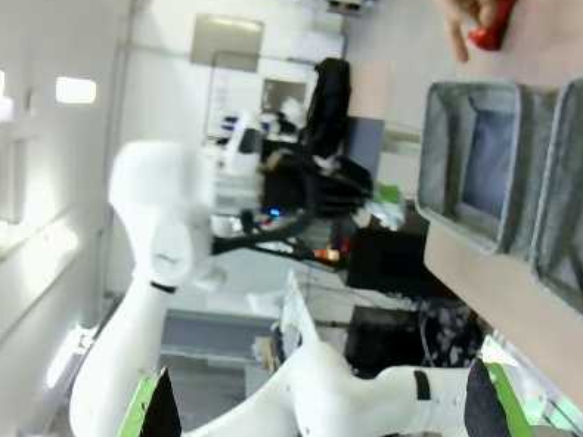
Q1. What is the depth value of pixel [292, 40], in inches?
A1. I'd estimate 207.7 inches.

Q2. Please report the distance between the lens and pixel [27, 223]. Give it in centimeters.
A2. It's roughly 328.9 centimeters from the lens.

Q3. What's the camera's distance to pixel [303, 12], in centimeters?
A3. Roughly 520.8 centimeters from the viewpoint.

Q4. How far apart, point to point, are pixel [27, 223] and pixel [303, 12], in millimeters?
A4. ~3401 millimeters

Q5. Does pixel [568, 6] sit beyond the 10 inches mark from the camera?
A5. Yep

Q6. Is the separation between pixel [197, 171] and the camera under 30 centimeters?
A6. Nope

